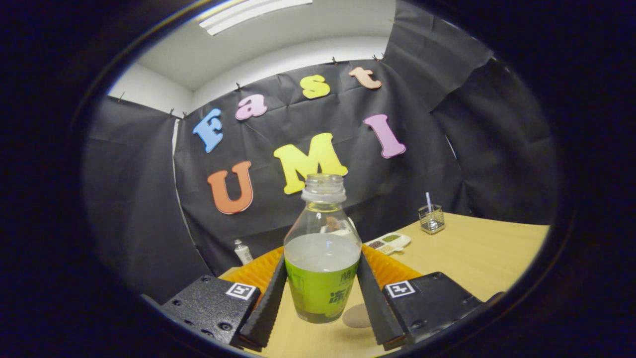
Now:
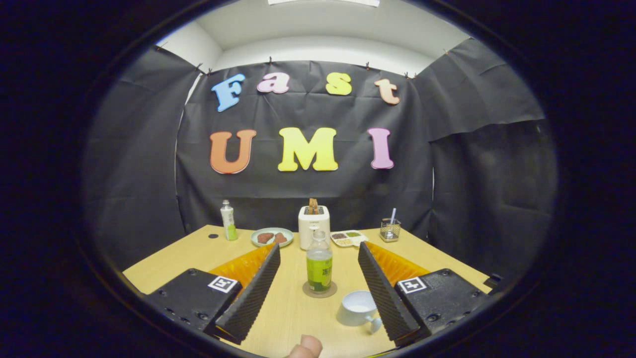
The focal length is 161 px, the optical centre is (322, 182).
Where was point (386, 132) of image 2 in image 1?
[383, 117]
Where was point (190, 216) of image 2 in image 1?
[216, 264]
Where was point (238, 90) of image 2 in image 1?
[219, 125]
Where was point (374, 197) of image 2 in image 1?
[400, 188]
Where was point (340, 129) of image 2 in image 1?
[335, 130]
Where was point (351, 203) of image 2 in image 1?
[376, 204]
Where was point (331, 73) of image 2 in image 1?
[302, 79]
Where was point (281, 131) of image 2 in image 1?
[275, 153]
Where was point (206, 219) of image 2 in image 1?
[232, 263]
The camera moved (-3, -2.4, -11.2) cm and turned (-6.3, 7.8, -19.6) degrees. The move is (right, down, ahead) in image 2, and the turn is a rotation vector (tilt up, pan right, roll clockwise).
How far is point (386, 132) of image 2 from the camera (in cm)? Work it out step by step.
In image 1: (383, 117)
Lens distortion: too large to triangulate
Depth: about 91.9 cm
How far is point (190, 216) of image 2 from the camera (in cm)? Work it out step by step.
In image 1: (216, 264)
Lens distortion: too large to triangulate
Depth: about 73.0 cm
